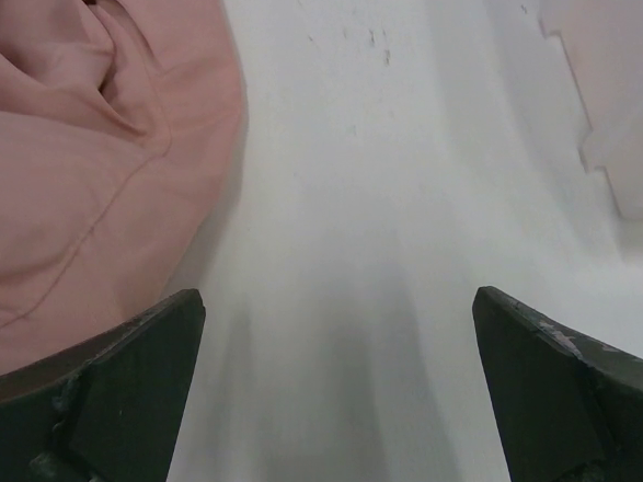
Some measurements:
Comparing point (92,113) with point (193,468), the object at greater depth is point (92,113).
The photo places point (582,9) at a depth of 9.0 in.
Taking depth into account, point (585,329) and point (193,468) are 6.2 in apart.
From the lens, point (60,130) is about 7.0 in away.
